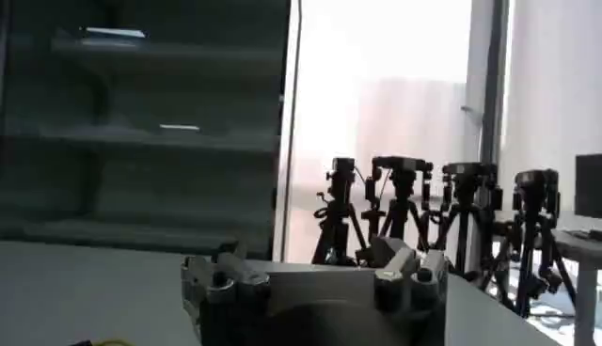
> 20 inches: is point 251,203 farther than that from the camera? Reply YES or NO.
YES
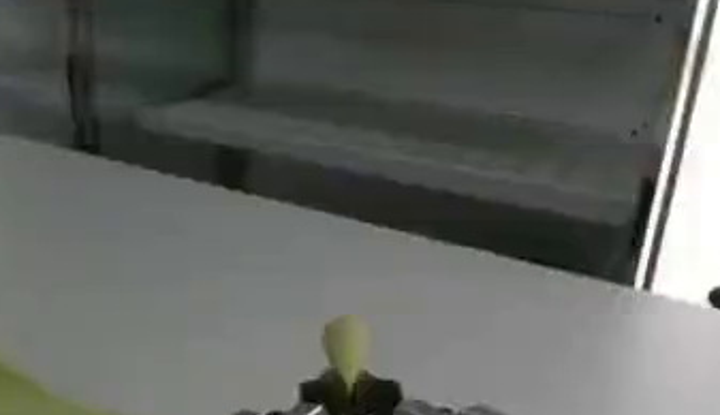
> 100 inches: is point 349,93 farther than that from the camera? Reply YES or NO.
NO
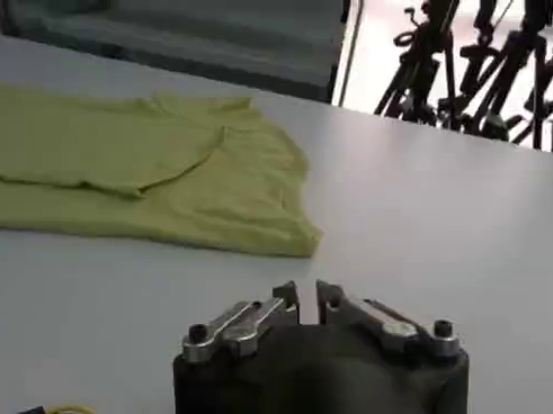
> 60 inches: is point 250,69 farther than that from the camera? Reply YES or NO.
NO
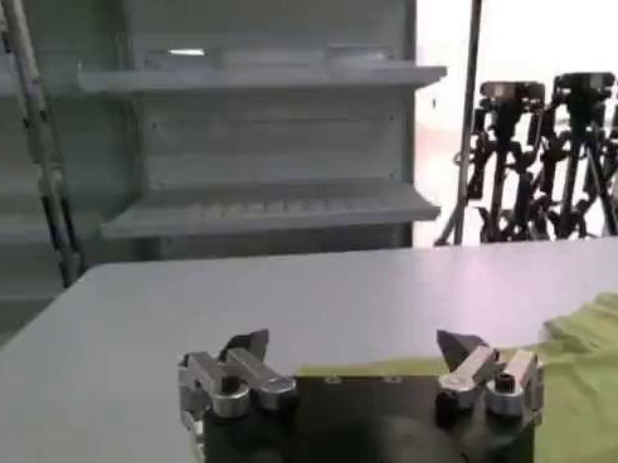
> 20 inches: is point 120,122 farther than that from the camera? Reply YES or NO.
YES
